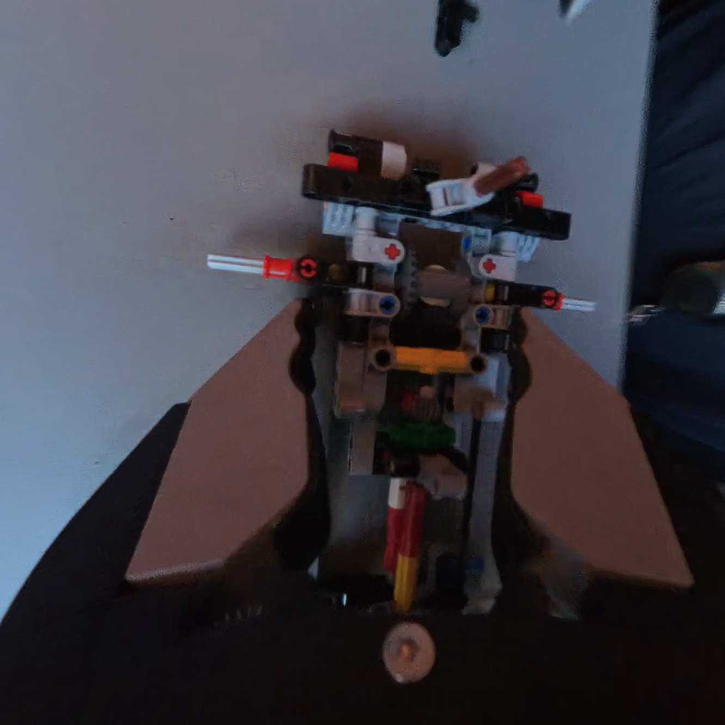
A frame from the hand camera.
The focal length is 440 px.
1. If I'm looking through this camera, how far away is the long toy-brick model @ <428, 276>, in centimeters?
approx. 13.4cm
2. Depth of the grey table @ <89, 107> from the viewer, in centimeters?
approx. 12.7cm
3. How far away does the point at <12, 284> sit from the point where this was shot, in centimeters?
approx. 12.4cm
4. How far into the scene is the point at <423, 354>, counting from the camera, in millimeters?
approx. 132mm
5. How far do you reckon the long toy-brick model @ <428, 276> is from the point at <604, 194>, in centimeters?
approx. 15.7cm
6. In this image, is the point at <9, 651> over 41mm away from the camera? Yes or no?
yes
